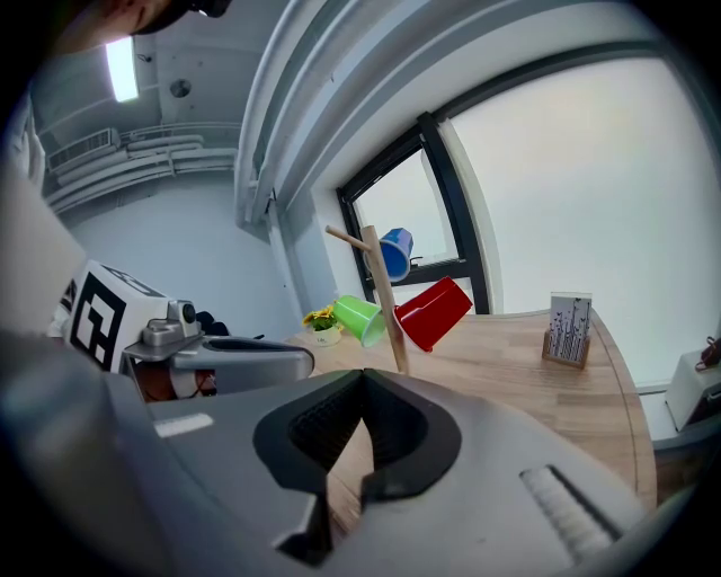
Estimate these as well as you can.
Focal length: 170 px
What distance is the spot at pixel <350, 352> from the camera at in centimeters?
61.8 centimetres from the camera.

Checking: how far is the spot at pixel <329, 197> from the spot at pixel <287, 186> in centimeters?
roughly 50.5 centimetres

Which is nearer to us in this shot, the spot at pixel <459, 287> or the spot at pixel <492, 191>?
The spot at pixel <459, 287>, it seems.

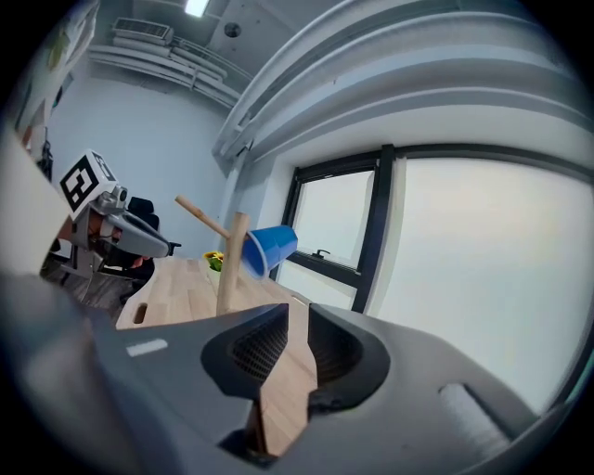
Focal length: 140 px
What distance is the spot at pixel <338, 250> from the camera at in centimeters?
101.9 centimetres from the camera.

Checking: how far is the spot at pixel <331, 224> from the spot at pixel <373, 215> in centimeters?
roughly 37.2 centimetres

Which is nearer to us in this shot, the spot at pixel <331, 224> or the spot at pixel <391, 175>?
The spot at pixel <391, 175>, it seems.

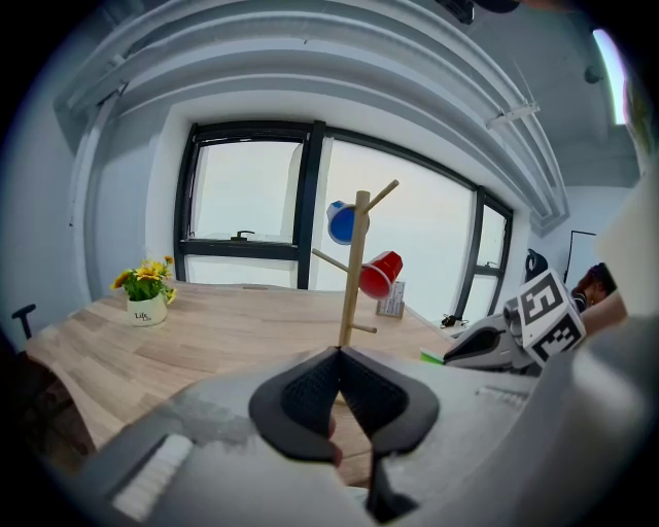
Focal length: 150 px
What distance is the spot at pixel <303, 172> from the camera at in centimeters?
87.4 centimetres from the camera.

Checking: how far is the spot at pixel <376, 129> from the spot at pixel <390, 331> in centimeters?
roughly 119.5 centimetres

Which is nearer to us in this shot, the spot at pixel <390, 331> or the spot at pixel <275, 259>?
The spot at pixel <390, 331>, it seems.

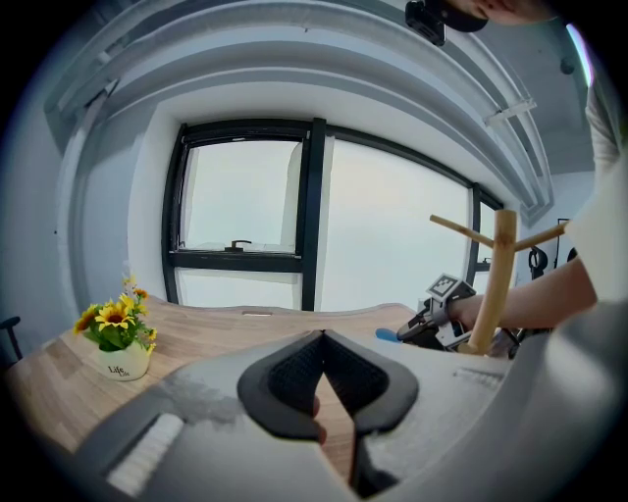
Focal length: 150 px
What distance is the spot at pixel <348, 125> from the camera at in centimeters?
75.3 centimetres from the camera.

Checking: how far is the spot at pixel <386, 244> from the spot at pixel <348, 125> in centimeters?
roughly 83.7 centimetres

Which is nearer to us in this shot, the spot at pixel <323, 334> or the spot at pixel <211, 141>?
The spot at pixel <323, 334>, it seems.

